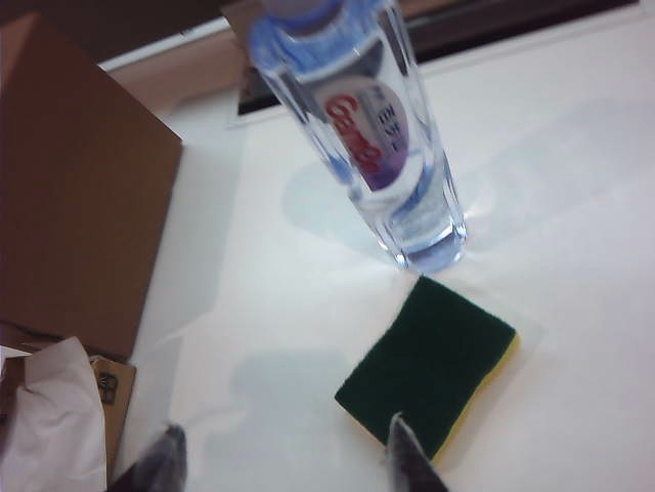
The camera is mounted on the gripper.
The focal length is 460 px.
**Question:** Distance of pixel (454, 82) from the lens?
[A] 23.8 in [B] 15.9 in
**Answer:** [B] 15.9 in

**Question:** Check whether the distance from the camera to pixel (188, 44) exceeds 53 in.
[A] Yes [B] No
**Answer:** [B] No

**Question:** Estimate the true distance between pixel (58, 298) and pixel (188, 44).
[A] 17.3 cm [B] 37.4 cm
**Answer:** [B] 37.4 cm

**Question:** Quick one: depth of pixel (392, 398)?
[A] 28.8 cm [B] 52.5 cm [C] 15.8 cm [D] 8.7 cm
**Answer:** [A] 28.8 cm

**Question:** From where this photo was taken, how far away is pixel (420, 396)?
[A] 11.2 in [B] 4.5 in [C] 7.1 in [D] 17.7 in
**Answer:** [A] 11.2 in

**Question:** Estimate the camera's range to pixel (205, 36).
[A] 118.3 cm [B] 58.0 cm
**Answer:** [B] 58.0 cm

